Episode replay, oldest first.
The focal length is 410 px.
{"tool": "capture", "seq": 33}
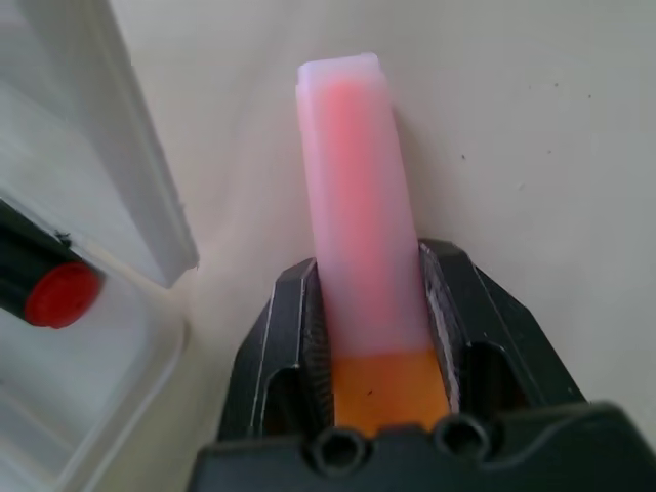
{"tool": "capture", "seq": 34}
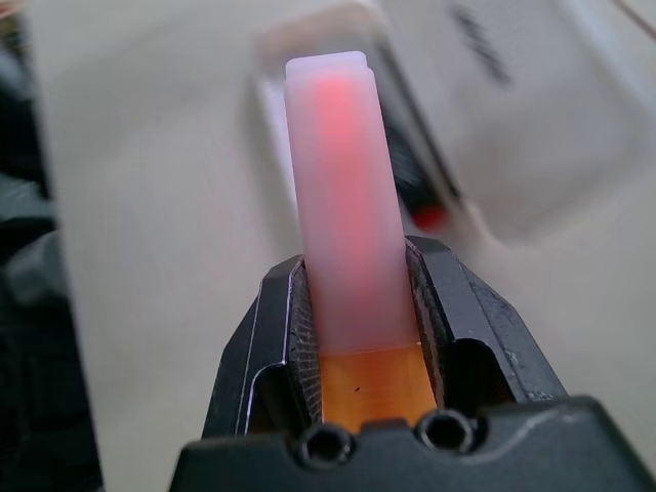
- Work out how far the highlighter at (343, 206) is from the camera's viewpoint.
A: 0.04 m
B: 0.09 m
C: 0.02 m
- B
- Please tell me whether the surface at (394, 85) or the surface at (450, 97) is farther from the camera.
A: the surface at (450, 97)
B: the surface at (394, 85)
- B
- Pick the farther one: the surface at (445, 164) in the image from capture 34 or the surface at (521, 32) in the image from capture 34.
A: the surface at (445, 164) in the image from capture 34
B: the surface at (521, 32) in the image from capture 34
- A
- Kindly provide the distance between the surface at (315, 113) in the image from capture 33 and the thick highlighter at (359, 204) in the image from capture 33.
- 0.03 m.
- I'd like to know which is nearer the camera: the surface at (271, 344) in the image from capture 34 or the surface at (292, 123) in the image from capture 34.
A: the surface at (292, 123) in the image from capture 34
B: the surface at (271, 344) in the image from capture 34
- B
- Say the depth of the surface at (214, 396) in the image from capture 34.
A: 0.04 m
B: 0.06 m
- B
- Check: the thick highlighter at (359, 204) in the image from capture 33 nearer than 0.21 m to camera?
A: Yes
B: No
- A
